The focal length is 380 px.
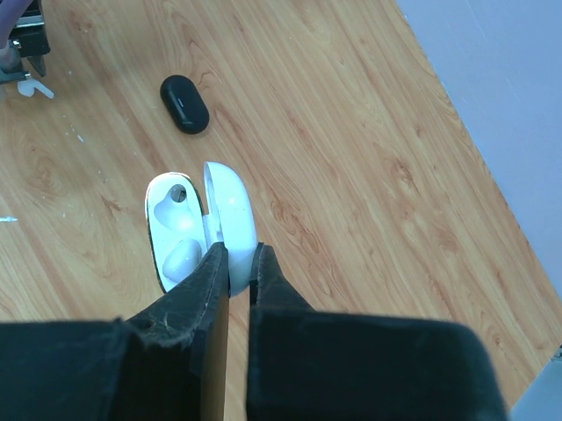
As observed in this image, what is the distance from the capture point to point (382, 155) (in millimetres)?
519

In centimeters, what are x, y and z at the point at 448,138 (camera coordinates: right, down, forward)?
(24.6, -10.7, 57.6)

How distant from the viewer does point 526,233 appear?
24.04 inches

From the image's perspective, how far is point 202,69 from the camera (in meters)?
0.428

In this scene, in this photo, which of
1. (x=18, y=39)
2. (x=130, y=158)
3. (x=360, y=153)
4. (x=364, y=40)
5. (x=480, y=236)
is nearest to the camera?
(x=18, y=39)

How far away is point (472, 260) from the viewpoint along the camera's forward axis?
560 mm

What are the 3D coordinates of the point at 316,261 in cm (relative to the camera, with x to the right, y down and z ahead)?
(4.1, 6.1, 45.4)

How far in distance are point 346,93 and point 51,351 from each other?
0.520 meters

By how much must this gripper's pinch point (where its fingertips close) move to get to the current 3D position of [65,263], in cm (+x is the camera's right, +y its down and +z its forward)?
(-18.7, 3.3, 19.2)

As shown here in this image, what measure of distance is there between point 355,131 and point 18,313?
0.431m

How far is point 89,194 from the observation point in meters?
0.358

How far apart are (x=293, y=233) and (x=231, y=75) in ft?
0.661

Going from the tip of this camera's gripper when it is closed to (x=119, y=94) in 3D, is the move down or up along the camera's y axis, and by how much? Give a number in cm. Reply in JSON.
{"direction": "up", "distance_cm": 14.0}

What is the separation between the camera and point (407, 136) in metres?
0.543

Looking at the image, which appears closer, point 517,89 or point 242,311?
point 242,311

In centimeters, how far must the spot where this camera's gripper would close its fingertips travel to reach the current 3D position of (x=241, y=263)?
3.3

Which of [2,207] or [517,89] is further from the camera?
[517,89]

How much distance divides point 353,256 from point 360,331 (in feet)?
1.489

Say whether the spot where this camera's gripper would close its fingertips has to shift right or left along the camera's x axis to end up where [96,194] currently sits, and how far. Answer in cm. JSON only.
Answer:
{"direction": "left", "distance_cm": 16.6}

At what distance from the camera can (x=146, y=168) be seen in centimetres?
38.6

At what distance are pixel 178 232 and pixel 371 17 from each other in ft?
1.709

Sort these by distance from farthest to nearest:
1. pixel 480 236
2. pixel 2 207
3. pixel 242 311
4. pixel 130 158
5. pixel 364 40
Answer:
pixel 480 236, pixel 364 40, pixel 130 158, pixel 2 207, pixel 242 311

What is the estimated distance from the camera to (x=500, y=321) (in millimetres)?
564

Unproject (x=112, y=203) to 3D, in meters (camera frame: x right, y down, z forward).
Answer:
(-0.169, -0.008, 0.367)

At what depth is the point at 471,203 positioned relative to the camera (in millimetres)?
576

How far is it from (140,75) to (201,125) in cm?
8.7

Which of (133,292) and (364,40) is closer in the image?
(133,292)
